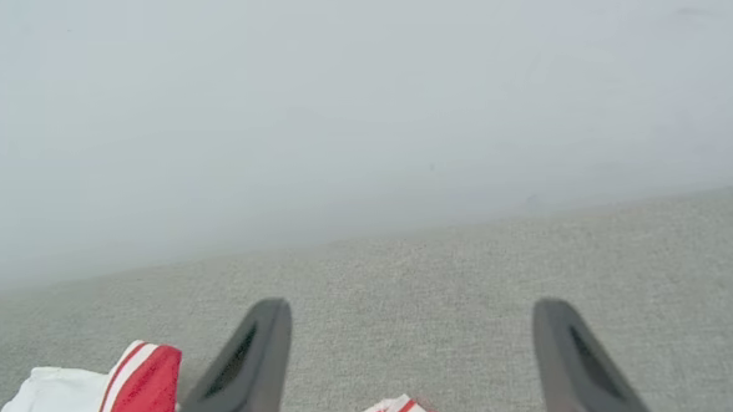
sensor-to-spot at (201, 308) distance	43.9 cm
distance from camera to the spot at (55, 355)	43.6 cm
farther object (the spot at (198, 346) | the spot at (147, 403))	the spot at (198, 346)
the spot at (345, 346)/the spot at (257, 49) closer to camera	the spot at (345, 346)
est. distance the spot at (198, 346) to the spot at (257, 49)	29.6 cm
